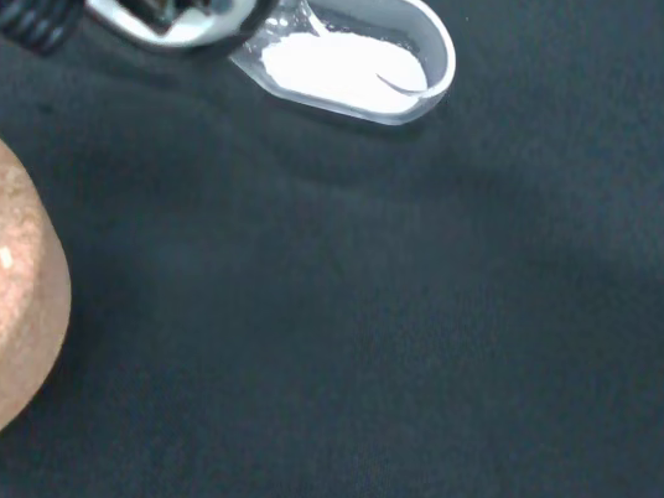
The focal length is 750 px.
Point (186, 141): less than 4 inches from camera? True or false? False.
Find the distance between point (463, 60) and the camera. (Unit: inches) 8.9 inches.
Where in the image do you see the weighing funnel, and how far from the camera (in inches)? (353, 57), 8.4 inches
